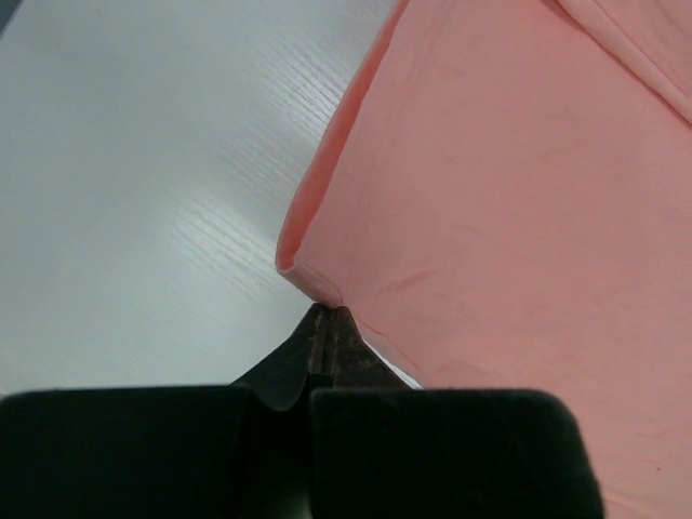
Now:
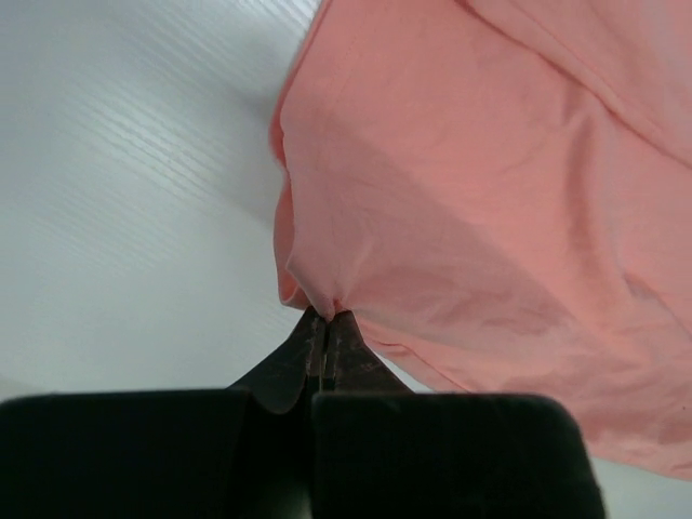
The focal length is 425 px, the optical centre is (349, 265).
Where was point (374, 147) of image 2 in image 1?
[409, 202]
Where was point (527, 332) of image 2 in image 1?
[574, 395]
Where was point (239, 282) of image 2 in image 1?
[285, 326]
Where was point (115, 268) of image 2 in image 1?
[179, 306]
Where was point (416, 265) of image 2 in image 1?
[452, 314]
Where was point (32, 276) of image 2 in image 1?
[112, 309]
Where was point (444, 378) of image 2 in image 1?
hidden
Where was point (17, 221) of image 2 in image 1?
[110, 260]
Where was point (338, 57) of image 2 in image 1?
[378, 128]
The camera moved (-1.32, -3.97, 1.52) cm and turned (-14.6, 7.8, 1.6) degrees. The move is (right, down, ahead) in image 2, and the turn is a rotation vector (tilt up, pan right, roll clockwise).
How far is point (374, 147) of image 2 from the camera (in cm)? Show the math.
Match in image 1: (409, 202)
Lens distortion: small
With the camera's turn undone = (409, 202) rotated by (14.6, -7.8, -1.6) degrees = (349, 84)
Shift in y = 84 - 147 = -63 px
Pixels from centre = 84 - 265 = -181 px
Depth = (focal length * move down - pixels from centre * move ahead) / shift = (425 * (-3.97) - (-181) * 1.52) / (-63) = (-1687.25 - (-275.12)) / (-63) = -1412.13 / (-63) = 22.4 cm
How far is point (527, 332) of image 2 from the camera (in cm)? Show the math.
Match in image 1: (574, 395)
Lens distortion: small
With the camera's turn undone = (574, 395) rotated by (14.6, -7.8, -1.6) degrees = (499, 274)
Shift in y = 274 - 332 = -58 px
Pixels from centre = 274 - 265 = 9 px
Depth = (focal length * move down - pixels from centre * move ahead) / shift = (425 * (-3.97) - 9 * 1.52) / (-58) = (-1687.25 - 13.68) / (-58) = -1700.93 / (-58) = 29.3 cm
